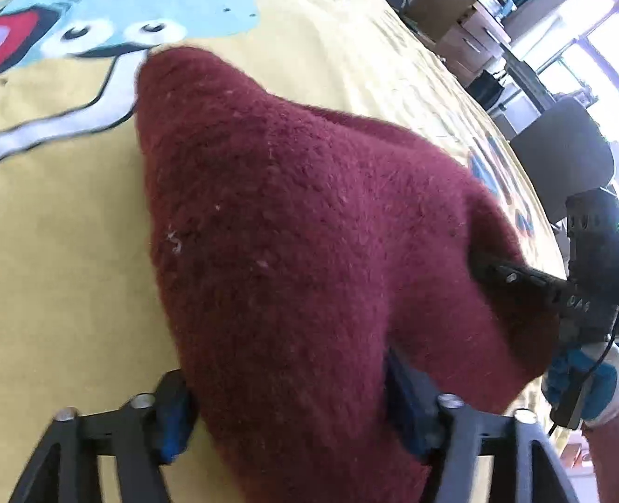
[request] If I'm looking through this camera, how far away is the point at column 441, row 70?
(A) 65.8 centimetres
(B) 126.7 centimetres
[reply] A
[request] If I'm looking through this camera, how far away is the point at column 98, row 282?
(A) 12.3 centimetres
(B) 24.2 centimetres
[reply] A
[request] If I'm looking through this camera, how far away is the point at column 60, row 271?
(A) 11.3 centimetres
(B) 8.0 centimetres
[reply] A
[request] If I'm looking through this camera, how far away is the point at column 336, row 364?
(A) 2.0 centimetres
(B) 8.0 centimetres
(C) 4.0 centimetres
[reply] B
